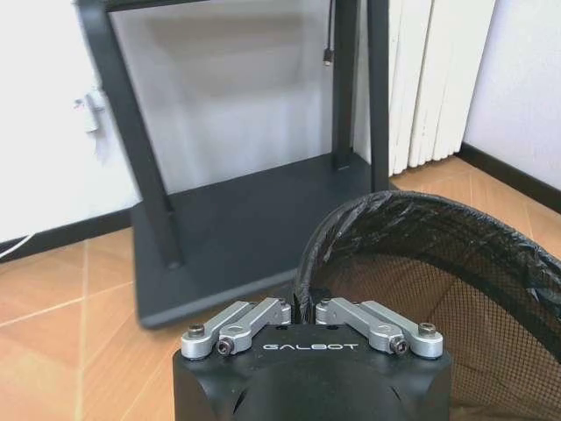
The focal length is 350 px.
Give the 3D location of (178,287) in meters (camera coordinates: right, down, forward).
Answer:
(-0.218, 0.149, 0.719)

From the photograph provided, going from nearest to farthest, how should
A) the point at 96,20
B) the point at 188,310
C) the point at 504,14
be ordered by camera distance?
the point at 96,20 → the point at 188,310 → the point at 504,14

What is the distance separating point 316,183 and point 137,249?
50.5 centimetres

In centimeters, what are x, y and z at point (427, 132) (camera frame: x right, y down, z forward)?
(45.1, -26.2, 107.7)

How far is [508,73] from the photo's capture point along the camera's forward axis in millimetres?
970

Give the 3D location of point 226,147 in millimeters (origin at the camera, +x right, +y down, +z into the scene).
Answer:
(-166, -201, 1020)

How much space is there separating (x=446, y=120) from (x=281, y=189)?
0.571 metres

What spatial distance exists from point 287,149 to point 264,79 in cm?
23.5

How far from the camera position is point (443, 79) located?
3.252 ft

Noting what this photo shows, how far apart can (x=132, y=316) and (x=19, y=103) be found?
0.536 meters

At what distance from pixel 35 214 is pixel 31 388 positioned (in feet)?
1.487

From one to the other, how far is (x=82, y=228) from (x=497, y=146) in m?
1.270

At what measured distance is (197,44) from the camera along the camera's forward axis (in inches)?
32.91

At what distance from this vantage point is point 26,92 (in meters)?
0.755

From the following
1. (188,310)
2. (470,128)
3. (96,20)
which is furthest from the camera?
(470,128)

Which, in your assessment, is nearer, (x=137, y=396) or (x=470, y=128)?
(x=137, y=396)

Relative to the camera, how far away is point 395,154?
107.5cm

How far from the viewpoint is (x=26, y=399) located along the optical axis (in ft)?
2.098

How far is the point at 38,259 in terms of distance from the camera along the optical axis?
0.941 metres

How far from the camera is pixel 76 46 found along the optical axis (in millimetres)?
743

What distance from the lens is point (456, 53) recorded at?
96.2 centimetres

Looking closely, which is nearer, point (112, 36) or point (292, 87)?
point (112, 36)
